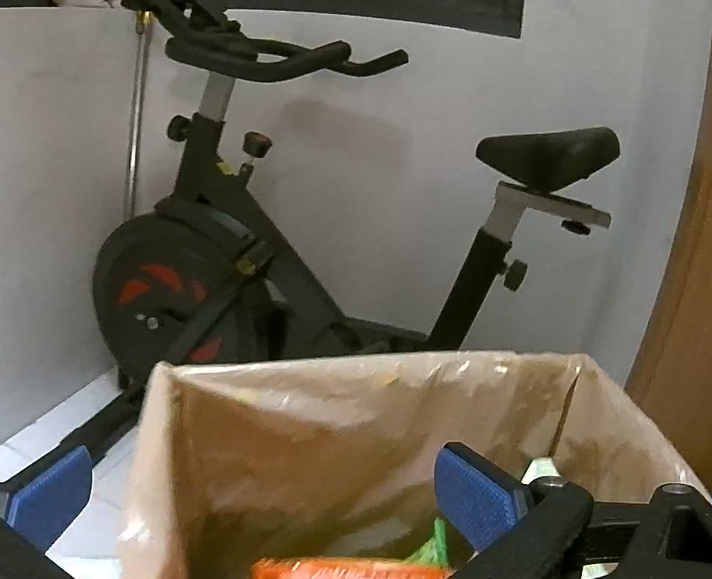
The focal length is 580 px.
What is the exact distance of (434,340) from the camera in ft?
3.482

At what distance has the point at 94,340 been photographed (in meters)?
1.426

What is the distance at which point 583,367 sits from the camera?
0.382 meters

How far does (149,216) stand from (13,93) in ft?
1.318

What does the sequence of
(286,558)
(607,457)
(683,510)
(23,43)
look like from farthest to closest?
(23,43)
(286,558)
(607,457)
(683,510)

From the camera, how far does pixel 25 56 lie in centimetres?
101.7

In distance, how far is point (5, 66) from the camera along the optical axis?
3.190 ft

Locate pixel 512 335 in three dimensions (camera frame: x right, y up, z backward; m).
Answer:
(0.352, -0.100, -1.276)

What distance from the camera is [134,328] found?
1261mm

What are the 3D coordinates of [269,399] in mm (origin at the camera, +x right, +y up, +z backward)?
(-50, -64, -336)

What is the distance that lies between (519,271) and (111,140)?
3.304 feet

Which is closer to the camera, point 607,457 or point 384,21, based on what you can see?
point 607,457

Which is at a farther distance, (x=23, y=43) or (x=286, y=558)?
(x=23, y=43)

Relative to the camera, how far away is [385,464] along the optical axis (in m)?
0.375

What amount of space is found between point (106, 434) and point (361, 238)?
0.753 m

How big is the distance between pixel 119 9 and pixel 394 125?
2.445 feet

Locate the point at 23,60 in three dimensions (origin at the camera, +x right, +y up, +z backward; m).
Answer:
(-0.676, 0.495, -1.013)

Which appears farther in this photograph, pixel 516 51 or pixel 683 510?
pixel 516 51

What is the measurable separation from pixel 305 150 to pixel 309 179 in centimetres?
6.8

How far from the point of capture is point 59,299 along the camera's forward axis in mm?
1273

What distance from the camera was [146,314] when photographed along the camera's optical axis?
4.068 ft

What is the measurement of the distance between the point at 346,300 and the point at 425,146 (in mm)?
414

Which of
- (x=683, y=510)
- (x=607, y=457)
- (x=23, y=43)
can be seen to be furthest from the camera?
(x=23, y=43)
